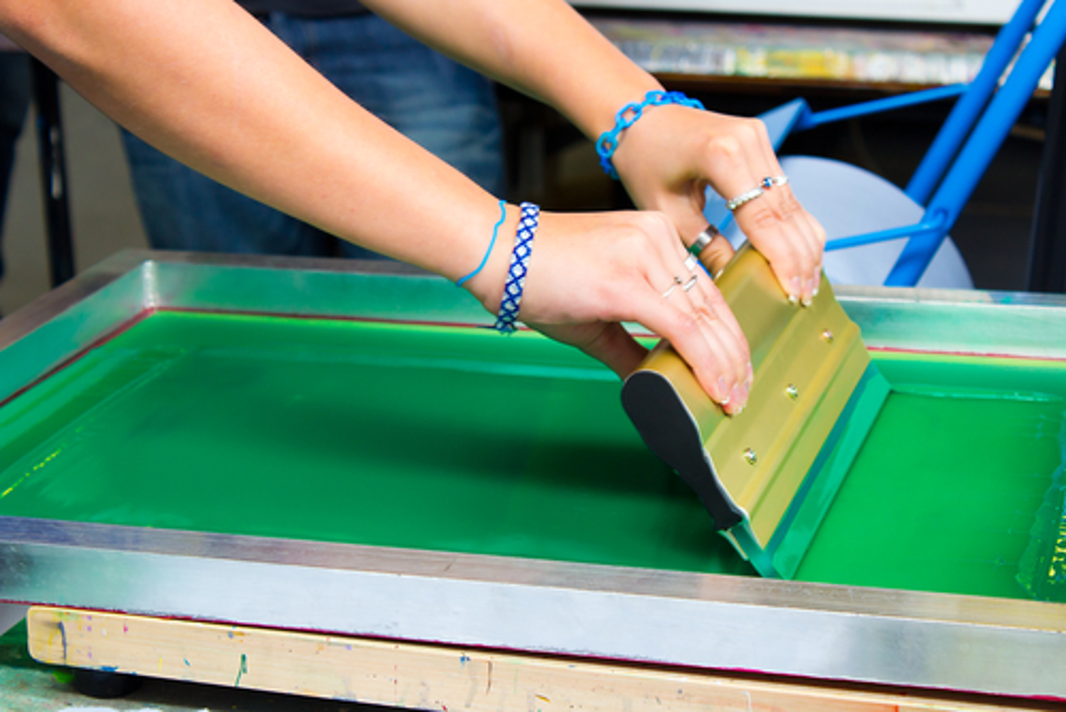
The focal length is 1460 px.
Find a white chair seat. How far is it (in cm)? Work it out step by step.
Position in the image: (864, 216)
Edge pixels: (781, 165), (971, 288)
Size in pixels = sqrt((971 - 781)**2 + (288 - 165)**2) = 226 px
Physical size ~ 16.9 cm
Distance from the camera = focal length * physical size / size in pixels = 1460 * 16.9 / 226 = 109.2 cm
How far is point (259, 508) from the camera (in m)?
0.714
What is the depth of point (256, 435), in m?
0.784
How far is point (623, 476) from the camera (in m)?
0.741
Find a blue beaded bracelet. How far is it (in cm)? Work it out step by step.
Position in the image: (517, 269)
Edge pixels: (504, 333), (531, 203)
Size in pixels = sqrt((531 - 504)**2 + (333 - 203)**2) = 133 px
Physical size ~ 5.9 cm
Distance from the camera = focal length * physical size / size in pixels = 1460 * 5.9 / 133 = 64.8 cm
